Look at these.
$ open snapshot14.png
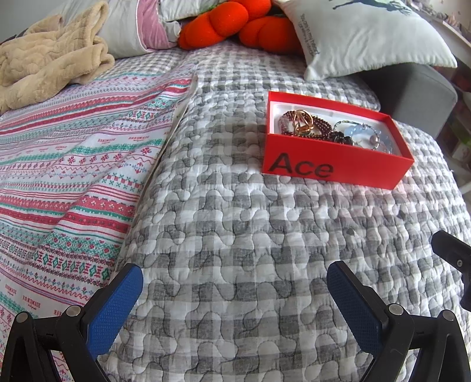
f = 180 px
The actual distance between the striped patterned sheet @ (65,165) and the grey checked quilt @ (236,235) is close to 37 centimetres.
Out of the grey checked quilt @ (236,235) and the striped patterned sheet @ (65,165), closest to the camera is the grey checked quilt.
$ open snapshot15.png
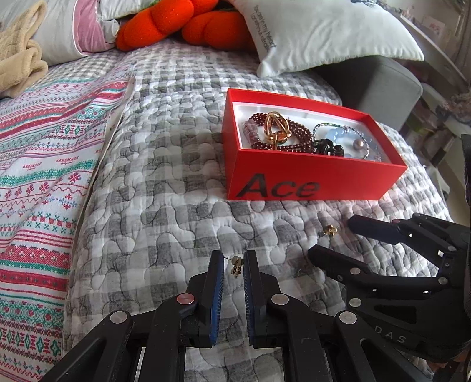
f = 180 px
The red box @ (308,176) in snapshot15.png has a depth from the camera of 17 centimetres.
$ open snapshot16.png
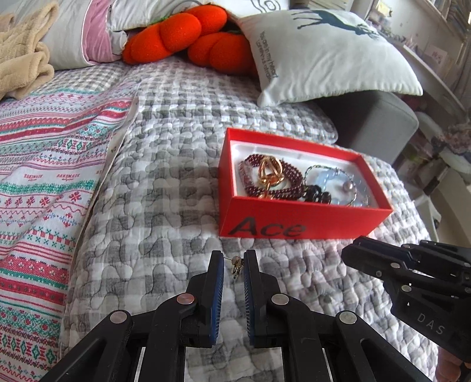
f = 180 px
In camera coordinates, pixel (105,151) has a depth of 27 centimetres.
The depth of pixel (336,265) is 20 centimetres.
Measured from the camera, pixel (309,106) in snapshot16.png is 50 centimetres away.
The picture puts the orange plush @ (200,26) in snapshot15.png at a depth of 46 centimetres.
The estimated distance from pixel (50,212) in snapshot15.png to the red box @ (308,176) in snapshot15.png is 27 centimetres.
